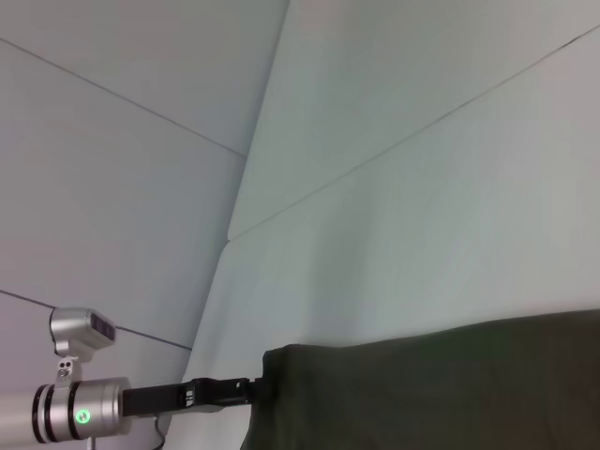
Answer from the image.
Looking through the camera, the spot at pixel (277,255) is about 84 centimeters away.
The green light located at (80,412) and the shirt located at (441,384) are 36 centimeters apart.
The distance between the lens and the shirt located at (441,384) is 43 centimeters.
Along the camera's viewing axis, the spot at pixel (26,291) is 93 centimeters out.
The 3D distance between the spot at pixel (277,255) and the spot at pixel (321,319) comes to 20 centimeters.
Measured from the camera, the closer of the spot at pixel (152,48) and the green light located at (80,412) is the green light located at (80,412).
